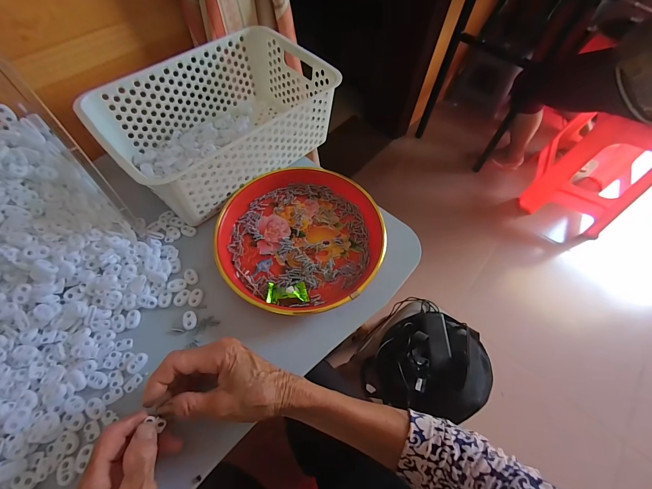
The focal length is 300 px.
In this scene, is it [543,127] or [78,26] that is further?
[543,127]

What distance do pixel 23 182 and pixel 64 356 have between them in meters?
0.204

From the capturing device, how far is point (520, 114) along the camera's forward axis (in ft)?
4.421

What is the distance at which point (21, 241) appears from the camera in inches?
12.84

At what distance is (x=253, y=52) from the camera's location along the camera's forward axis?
0.515 meters

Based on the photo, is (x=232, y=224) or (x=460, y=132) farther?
(x=460, y=132)

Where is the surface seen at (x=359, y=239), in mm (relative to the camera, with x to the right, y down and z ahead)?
(47, -7, 419)

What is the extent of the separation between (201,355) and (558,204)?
1653 millimetres

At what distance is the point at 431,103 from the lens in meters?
1.556

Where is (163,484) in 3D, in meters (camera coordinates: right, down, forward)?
(-0.143, 0.210, 0.264)

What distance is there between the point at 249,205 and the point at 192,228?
8.4cm

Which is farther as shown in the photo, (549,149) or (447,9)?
(549,149)

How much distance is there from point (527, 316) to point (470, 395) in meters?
1.058

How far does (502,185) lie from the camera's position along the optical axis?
5.403 ft

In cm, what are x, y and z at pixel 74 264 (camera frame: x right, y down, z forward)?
(-28.9, 2.3, 34.6)

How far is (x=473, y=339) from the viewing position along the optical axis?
0.749 metres

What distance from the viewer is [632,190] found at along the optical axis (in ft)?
3.956

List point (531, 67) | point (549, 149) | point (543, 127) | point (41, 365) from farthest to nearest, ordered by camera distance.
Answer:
point (543, 127), point (549, 149), point (531, 67), point (41, 365)

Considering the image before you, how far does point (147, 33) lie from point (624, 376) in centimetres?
189.5

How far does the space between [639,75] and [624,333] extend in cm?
100.5

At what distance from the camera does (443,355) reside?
0.713 meters

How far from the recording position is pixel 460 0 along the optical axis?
1.176 meters

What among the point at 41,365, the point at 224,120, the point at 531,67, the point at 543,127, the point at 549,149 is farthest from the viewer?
the point at 543,127
